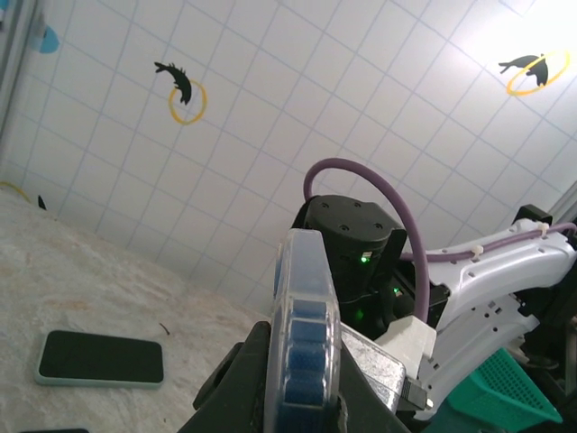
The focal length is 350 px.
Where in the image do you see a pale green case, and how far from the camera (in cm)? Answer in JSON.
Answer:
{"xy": [99, 358], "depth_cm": 44.4}

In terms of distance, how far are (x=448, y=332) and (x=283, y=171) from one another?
1.320 feet

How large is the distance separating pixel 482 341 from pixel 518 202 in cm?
42.4

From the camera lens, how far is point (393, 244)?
245mm

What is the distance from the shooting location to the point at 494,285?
338 millimetres

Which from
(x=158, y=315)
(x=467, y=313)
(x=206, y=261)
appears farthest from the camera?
(x=206, y=261)

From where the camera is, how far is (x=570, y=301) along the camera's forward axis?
39.0cm

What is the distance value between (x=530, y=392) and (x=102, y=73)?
3.806 feet

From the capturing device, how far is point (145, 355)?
48.4 cm

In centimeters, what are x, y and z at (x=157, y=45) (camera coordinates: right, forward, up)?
(-22.6, 60.9, 30.0)

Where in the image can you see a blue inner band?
(302, 334)

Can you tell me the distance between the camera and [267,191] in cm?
70.9

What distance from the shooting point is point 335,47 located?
2.021 ft

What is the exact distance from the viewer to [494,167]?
0.701 metres

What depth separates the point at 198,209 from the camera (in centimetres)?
72.0

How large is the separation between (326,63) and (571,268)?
18.71 inches

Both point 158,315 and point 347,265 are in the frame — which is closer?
point 347,265

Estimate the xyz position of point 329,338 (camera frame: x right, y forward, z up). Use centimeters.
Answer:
(0.8, 6.5, -2.2)

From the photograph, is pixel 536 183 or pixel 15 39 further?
pixel 536 183
